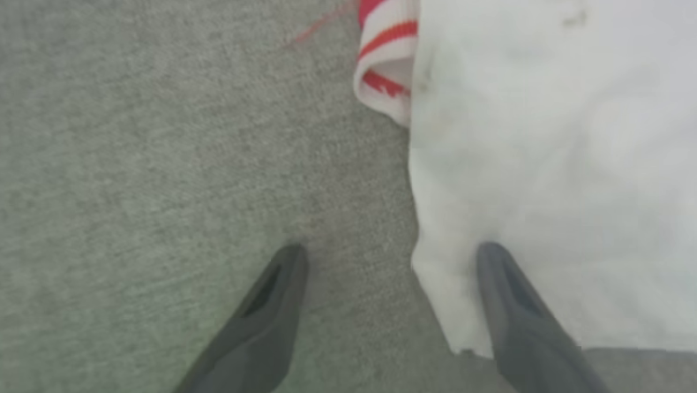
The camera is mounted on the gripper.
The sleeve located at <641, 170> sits 88 mm from the camera.
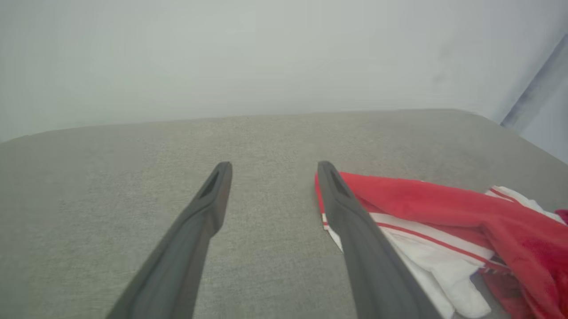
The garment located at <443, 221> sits 201 mm from the camera.
